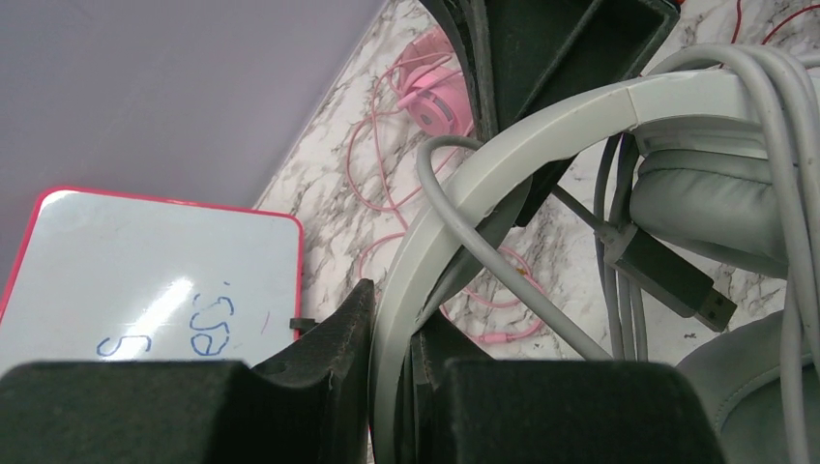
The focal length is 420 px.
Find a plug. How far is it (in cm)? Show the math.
Location: (664, 275)
Endpoints: (655, 297), (683, 258)
Size in pixels = sqrt((683 - 655)^2 + (297 - 258)^2) = 48 px
True size ≈ 1.6 cm
Depth = focal length * true size / size in pixels = 420 * 1.6 / 48 = 14.0 cm
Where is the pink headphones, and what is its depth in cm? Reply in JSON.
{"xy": [431, 89], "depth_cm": 49.2}
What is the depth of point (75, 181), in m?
0.503
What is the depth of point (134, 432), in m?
0.031
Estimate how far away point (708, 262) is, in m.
0.392
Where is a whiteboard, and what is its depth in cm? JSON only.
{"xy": [152, 279], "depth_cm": 48.8}
